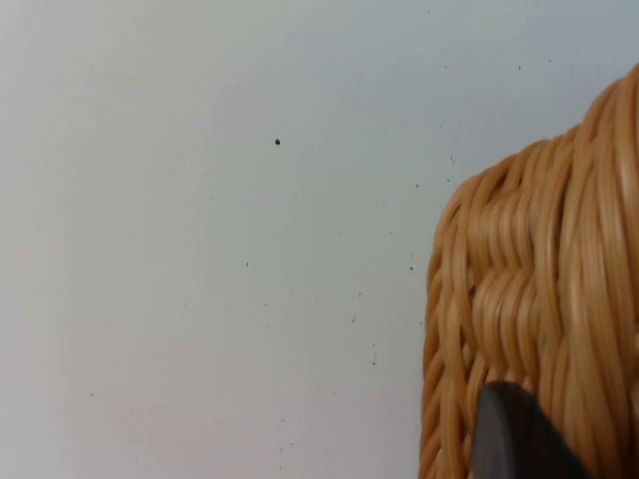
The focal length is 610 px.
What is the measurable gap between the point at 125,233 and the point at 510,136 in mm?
197

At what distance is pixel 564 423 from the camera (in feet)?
0.31

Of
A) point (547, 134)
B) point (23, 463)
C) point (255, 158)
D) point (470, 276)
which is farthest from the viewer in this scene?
point (547, 134)

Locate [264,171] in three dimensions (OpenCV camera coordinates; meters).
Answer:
(-0.024, -0.032, 0.246)

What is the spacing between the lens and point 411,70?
286 mm

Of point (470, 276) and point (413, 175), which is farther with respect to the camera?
point (413, 175)

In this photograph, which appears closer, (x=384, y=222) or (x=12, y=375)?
(x=12, y=375)

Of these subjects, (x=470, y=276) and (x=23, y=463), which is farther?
(x=23, y=463)

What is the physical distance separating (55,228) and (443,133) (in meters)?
0.18

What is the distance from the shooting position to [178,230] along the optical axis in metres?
0.23

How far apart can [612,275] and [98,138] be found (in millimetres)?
180

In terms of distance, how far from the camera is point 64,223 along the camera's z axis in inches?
8.24

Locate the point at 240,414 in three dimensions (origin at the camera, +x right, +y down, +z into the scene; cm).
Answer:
(-3.1, 6.2, 23.2)

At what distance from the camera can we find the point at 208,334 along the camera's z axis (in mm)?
230

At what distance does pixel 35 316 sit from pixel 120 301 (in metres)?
0.03

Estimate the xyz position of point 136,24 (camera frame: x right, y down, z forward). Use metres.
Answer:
(-0.069, -0.083, 0.227)

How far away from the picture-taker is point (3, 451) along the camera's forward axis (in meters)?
0.20

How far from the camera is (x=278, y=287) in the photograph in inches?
9.60

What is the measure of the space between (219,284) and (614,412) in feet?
0.54

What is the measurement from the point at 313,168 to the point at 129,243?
81 millimetres

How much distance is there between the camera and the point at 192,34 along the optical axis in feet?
0.78

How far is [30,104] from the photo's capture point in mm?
207

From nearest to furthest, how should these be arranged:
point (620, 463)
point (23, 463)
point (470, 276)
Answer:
point (620, 463) < point (470, 276) < point (23, 463)
